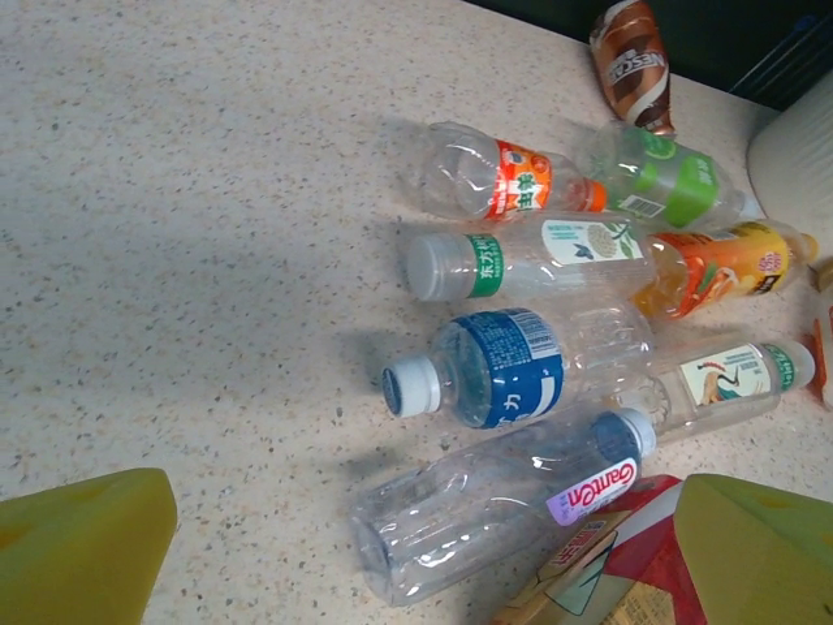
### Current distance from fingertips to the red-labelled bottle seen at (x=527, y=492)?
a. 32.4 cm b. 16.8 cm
b. 16.8 cm

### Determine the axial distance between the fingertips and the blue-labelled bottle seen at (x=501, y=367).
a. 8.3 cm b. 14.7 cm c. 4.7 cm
b. 14.7 cm

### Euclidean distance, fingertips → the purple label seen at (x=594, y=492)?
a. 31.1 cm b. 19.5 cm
b. 19.5 cm

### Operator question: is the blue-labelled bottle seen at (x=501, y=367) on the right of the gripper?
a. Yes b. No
a. Yes

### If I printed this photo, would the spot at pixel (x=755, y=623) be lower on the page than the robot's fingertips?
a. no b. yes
b. yes

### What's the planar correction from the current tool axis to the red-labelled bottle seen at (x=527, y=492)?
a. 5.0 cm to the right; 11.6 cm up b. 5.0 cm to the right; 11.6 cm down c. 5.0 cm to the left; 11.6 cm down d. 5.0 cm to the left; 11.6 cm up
b. 5.0 cm to the right; 11.6 cm down

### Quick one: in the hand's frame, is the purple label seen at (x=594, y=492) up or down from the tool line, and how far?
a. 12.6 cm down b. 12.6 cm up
a. 12.6 cm down

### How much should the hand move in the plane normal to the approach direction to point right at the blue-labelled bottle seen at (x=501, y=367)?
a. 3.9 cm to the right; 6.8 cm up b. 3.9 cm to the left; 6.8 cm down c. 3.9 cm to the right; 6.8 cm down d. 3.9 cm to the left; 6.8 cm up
c. 3.9 cm to the right; 6.8 cm down

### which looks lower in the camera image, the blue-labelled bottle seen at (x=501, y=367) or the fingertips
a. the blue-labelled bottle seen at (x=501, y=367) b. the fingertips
b. the fingertips

